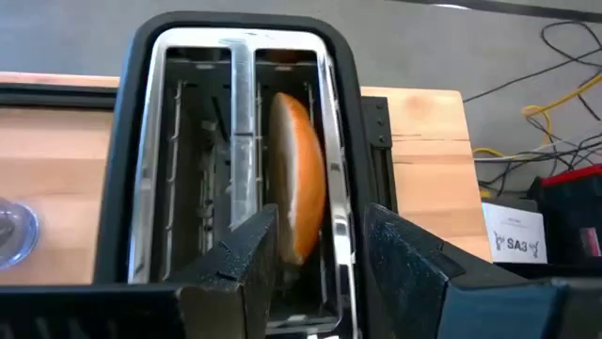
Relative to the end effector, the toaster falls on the left.
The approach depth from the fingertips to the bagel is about 5 centimetres.
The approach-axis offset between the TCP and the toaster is 7 centimetres.
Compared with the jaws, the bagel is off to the left.
